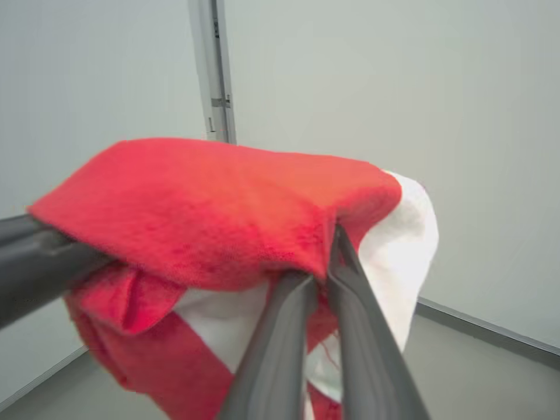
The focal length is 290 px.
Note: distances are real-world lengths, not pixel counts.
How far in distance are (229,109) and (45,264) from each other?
775mm

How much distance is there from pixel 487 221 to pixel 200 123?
66.4cm

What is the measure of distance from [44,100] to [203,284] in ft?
1.807

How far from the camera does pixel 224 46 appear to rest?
0.714m

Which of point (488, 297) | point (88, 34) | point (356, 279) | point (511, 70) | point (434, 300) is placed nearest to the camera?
point (356, 279)

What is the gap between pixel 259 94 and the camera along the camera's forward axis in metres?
0.721

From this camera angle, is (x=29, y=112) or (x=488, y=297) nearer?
(x=29, y=112)

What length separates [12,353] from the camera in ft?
1.752

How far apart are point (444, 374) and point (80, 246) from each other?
2.399ft

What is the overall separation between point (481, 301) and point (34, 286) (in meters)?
0.747

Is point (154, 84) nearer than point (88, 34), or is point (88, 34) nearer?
point (88, 34)

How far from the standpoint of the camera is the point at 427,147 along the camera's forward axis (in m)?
0.537

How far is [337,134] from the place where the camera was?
2.100 feet

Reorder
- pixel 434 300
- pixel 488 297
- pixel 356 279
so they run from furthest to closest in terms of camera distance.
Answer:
pixel 434 300 > pixel 488 297 > pixel 356 279

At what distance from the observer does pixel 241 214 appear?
0.286 ft

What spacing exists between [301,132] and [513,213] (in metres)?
0.479

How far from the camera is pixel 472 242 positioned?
0.554 m

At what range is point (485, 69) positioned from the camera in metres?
0.434

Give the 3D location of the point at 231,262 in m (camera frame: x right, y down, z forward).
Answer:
(-0.014, 0.016, 0.088)

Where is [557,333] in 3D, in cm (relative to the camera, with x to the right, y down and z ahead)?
(57.4, 25.7, 51.6)

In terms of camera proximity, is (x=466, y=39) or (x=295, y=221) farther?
(x=466, y=39)

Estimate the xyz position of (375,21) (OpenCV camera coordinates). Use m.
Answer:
(0.175, -0.347, 0.501)

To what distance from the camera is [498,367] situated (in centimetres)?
58.1
